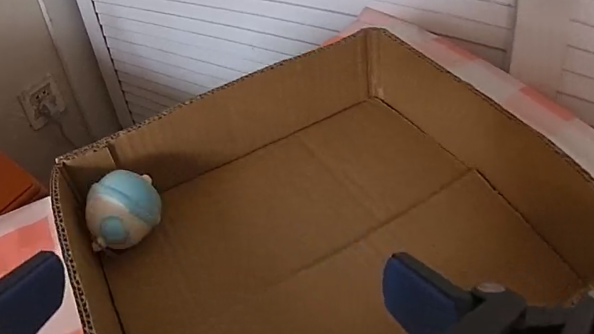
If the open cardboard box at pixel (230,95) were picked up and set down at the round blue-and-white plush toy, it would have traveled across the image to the left.
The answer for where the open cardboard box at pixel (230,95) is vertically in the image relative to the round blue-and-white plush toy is up.
